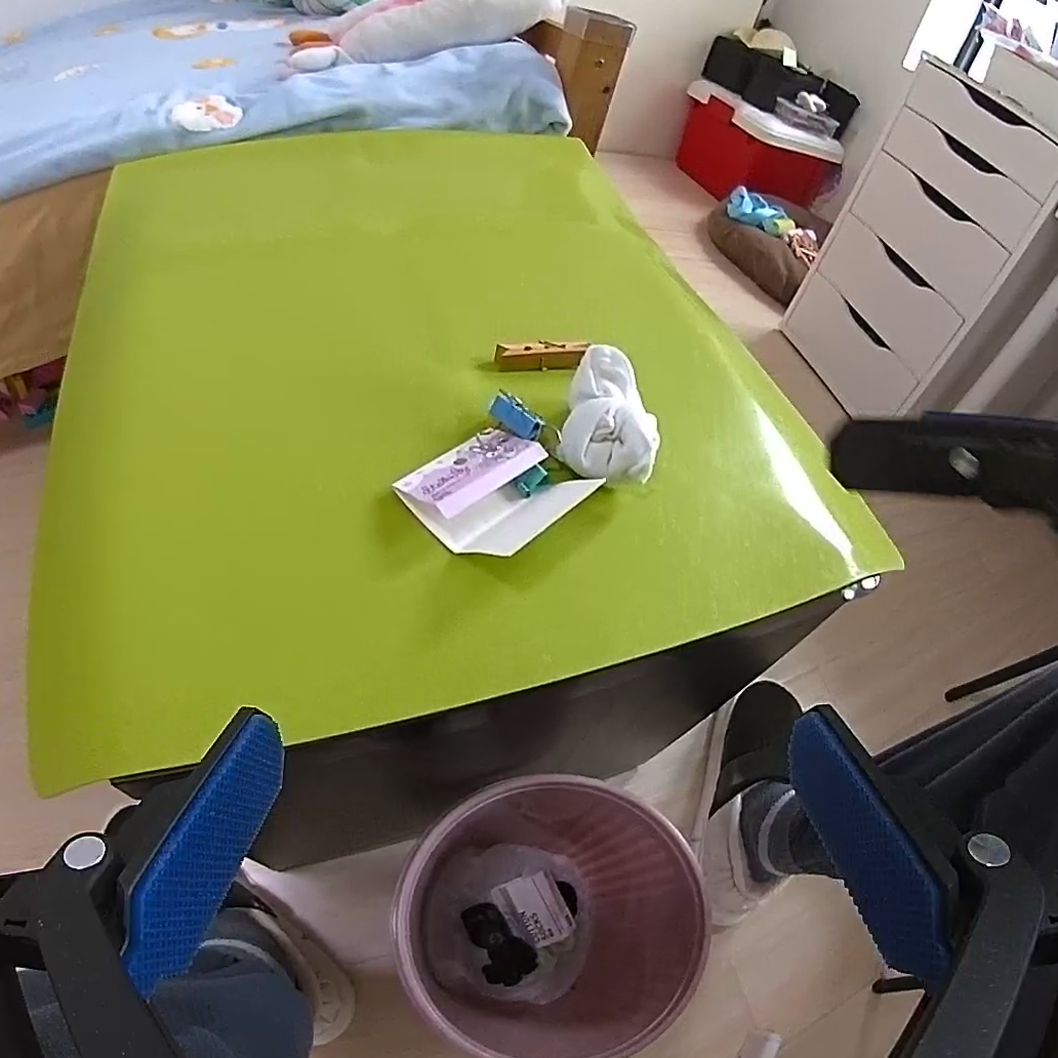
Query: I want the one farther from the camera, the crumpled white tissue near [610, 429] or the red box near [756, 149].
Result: The red box is the more distant one.
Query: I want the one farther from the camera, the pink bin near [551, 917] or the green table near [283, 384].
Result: The pink bin is the more distant one.
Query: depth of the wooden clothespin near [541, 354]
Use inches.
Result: About 13.8 in.
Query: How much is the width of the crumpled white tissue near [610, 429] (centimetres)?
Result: Close to 4.5 cm.
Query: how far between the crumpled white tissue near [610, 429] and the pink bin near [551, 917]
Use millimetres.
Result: Somewhere around 414 mm.
